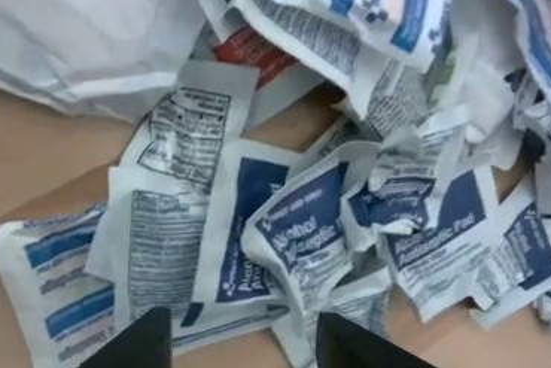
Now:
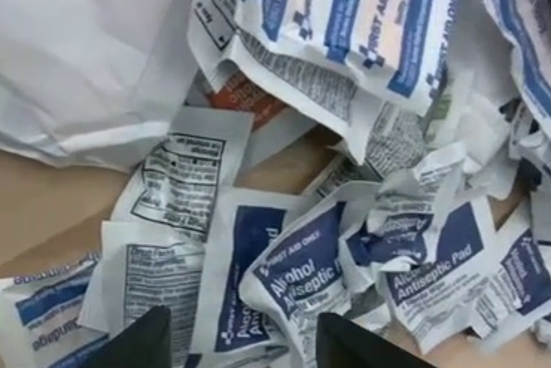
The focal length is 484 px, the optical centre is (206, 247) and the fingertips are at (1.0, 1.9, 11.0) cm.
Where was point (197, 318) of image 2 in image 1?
[199, 268]
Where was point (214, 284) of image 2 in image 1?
[216, 235]
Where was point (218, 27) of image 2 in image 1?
out of view
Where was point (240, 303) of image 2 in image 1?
[242, 255]
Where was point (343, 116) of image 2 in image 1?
[346, 72]
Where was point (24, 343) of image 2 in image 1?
[32, 286]
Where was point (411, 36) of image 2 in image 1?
out of view
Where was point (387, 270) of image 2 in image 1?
[388, 231]
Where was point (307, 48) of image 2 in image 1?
[311, 0]
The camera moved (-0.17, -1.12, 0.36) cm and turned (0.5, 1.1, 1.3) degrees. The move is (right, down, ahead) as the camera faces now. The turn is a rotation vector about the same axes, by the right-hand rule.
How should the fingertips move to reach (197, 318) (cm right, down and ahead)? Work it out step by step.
Same point in image 1: (199, 268)
Lens distortion: small
Corrected for the turn = (199, 268) rotated by (-0.5, -1.1, -1.3) degrees = (190, 273)
Disparity in y = 273 - 318 = -45 px
Pixels from centre = 273 - 247 = 26 px
Depth = (focal length × move down - pixels from centre × move ahead) / disparity = (484 × (-1.12) - 26 × 0.36) / (-45) = (-542.08 - 9.36) / (-45) = -551.44 / (-45) = 12.3 cm
Right of the camera = (x - centre x) × depth / focal length = (197 - 206) × 12.3 / 484 = -0.2 cm
Down from the camera = (y - centre y) × depth / focal length = (318 - 247) × 12.3 / 484 = 1.8 cm
Offset = (right, down, depth) - fingertips = (-0.2, 1.8, 12.3) - (1.0, 1.9, 11.0) = (-1.2, -0.1, 1.3) cm
Would closing now pinch that exact spot? maybe
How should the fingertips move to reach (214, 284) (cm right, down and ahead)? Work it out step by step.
Same point in image 1: (216, 235)
Lens distortion: small
Corrected for the turn = (216, 235) rotated by (-0.5, -1.1, -1.3) degrees = (206, 239)
Disparity in y = 239 - 284 = -45 px
Pixels from centre = 239 - 247 = -8 px
Depth = (focal length × move down - pixels from centre × move ahead) / disparity = (484 × (-1.12) - (-8) × 0.36) / (-45) = (-542.08 - (-2.88)) / (-45) = -539.2 / (-45) = 12.0 cm
Right of the camera = (x - centre x) × depth / focal length = (214 - 206) × 12.0 / 484 = 0.2 cm
Down from the camera = (y - centre y) × depth / focal length = (284 - 247) × 12.0 / 484 = 0.9 cm
Offset = (right, down, depth) - fingertips = (0.2, 0.9, 12.0) - (1.0, 1.9, 11.0) = (-0.8, -1.0, 1.0) cm
Would closing now pinch that exact spot? maybe
